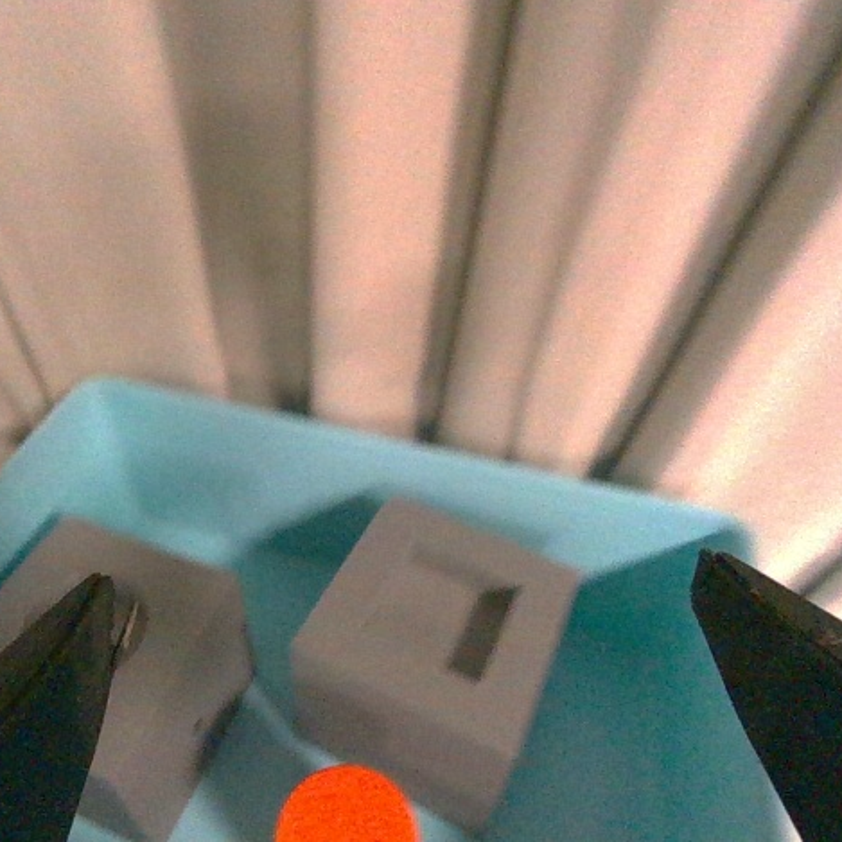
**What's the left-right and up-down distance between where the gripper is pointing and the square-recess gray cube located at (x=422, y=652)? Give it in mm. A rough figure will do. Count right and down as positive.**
31, 144

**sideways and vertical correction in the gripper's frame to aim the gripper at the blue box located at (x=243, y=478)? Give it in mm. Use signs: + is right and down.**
-48, 144

